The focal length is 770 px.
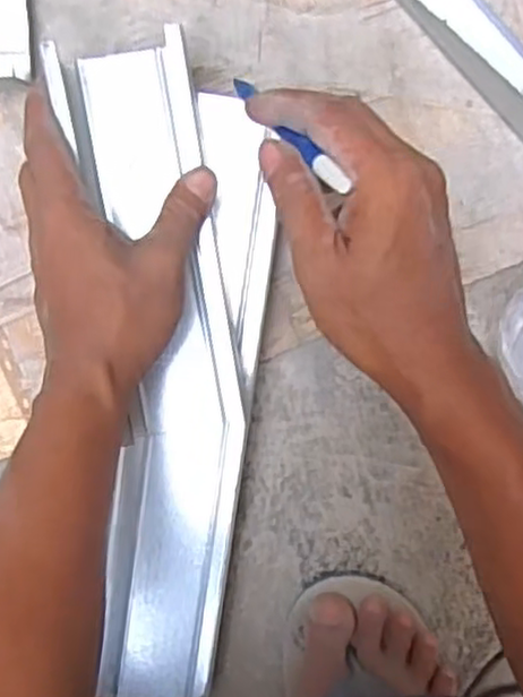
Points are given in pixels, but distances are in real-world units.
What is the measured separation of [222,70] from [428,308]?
9.47 inches

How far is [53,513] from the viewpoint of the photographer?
318 millimetres

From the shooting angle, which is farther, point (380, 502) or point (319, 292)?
point (380, 502)

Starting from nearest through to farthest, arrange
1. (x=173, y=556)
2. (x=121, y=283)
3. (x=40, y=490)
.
(x=40, y=490) → (x=121, y=283) → (x=173, y=556)

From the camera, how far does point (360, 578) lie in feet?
1.663

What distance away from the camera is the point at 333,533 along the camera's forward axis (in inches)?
20.36

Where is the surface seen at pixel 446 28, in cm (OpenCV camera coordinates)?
(11.4, -19.1, 49.2)

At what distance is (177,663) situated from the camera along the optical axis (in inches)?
18.72

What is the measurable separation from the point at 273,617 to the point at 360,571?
0.223ft

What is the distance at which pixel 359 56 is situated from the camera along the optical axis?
19.45 inches

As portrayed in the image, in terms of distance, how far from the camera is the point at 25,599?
292mm

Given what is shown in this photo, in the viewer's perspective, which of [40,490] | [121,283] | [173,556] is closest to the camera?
[40,490]

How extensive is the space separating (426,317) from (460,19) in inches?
9.87

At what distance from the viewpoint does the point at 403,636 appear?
19.56 inches

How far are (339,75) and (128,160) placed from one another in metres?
0.140

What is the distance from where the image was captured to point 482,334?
51.4cm

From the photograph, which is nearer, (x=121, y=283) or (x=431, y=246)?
(x=431, y=246)

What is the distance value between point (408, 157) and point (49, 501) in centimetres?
20.8

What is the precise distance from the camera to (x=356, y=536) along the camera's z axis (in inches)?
20.40

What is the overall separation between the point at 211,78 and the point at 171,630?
1.126ft

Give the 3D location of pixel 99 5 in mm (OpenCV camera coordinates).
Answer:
(-94, -198, 488)

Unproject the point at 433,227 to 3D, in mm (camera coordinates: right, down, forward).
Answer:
(75, -50, 339)

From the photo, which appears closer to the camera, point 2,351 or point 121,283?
point 121,283
